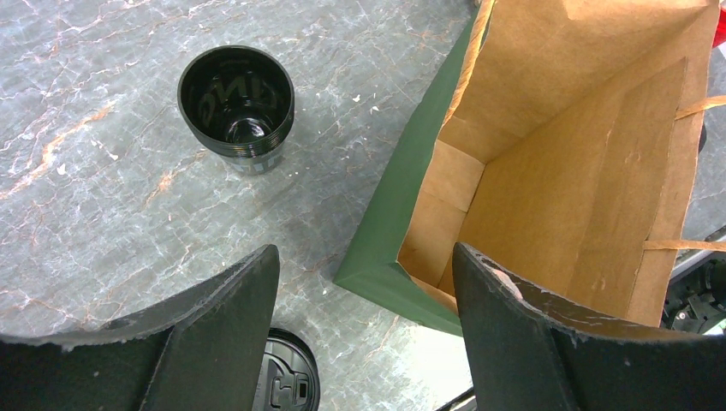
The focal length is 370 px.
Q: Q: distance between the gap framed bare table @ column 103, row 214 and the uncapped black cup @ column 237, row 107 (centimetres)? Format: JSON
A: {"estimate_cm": 17}
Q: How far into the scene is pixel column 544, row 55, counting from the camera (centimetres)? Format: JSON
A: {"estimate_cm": 26}
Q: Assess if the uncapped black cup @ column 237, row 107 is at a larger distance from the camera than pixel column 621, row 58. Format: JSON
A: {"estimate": true}
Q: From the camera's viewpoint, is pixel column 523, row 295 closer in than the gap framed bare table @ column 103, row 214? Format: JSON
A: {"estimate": true}
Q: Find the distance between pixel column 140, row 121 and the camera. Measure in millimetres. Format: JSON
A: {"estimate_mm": 389}
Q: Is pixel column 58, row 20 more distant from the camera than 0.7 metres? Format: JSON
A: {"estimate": false}
